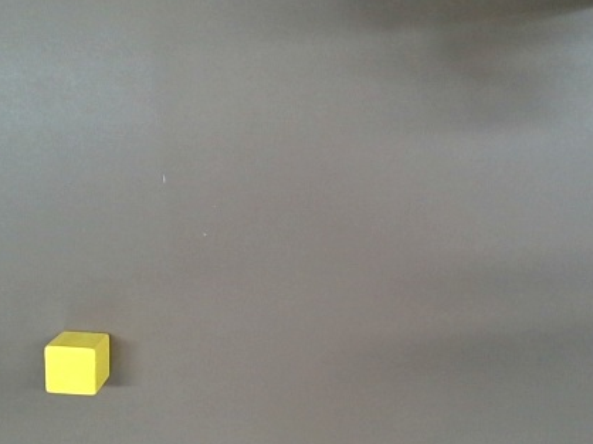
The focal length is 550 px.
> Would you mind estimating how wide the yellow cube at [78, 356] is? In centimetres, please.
5.9 centimetres
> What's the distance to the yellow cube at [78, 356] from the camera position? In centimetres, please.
That's 53.0 centimetres.
